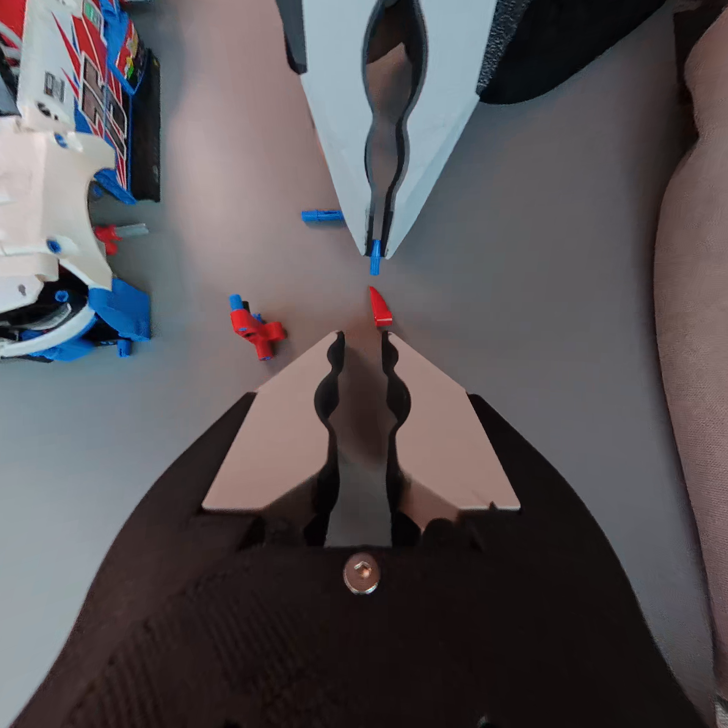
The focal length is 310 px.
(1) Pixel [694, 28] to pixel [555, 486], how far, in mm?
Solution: The Euclidean distance from pixel [694, 28] to pixel [555, 486] measures 315 mm.
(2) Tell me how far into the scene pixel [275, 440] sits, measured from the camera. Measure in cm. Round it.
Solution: The camera is separated from pixel [275, 440] by 8 cm.
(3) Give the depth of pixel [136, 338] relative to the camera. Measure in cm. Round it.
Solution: The depth of pixel [136, 338] is 15 cm.
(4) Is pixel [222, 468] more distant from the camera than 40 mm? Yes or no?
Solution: yes
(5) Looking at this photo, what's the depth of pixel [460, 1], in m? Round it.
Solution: The depth of pixel [460, 1] is 0.09 m.
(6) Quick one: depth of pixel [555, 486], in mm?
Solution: Along the camera's viewing axis, pixel [555, 486] is 68 mm out.
